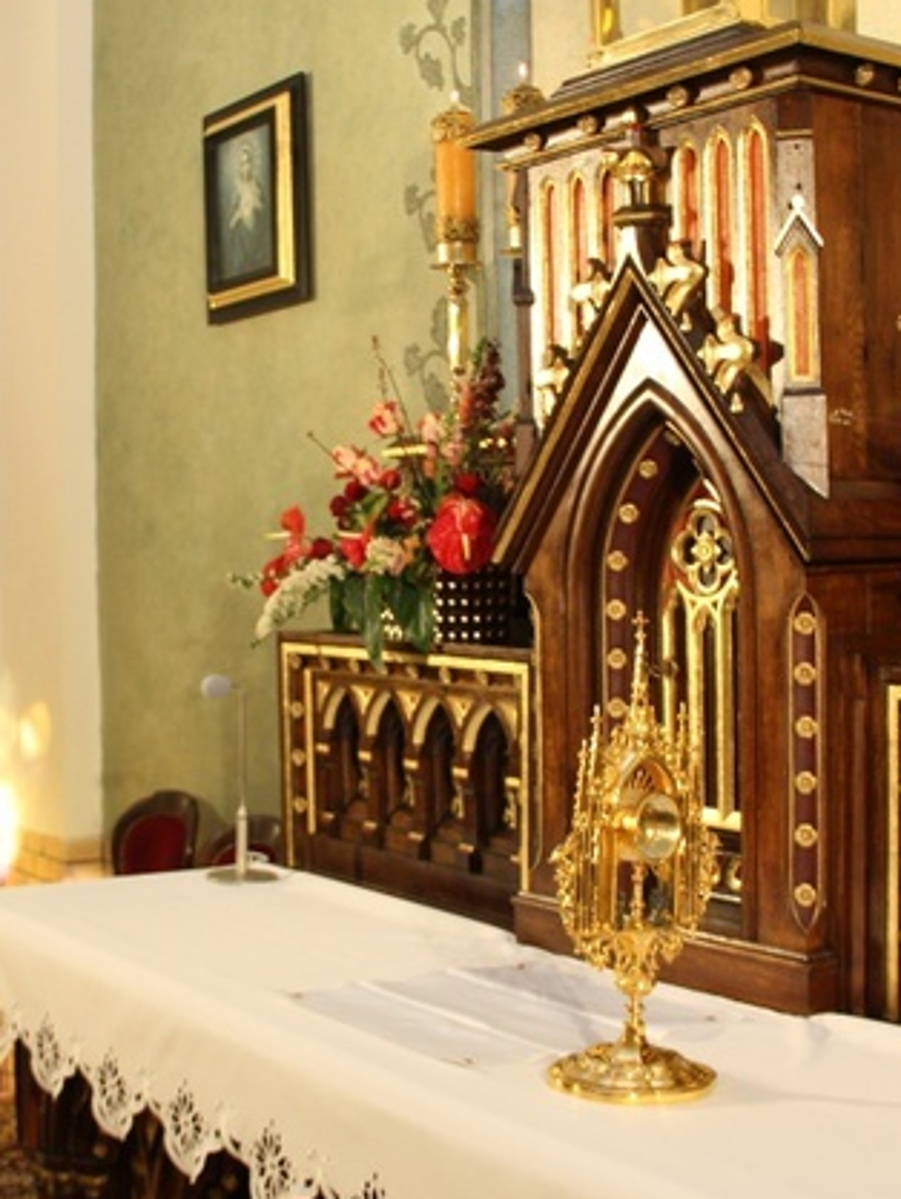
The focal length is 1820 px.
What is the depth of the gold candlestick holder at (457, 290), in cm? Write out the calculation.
Opposite edges: (456, 221), (461, 376)
Real span: about 35.3 cm
Span in the image = sqrt((461 - 456)^2 + (376 - 221)^2) = 155 px
Distance = focal length * real span / span in the image = 1820 * 35.3 / 155 = 414.5 cm
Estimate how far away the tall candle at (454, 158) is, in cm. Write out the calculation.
Opposite edges: (454, 103), (458, 226)
Real span: about 27.6 cm
Span in the image = sqrt((458 - 454)^2 + (226 - 103)^2) = 123 px
Distance = focal length * real span / span in the image = 1820 * 27.6 / 123 = 408.4 cm
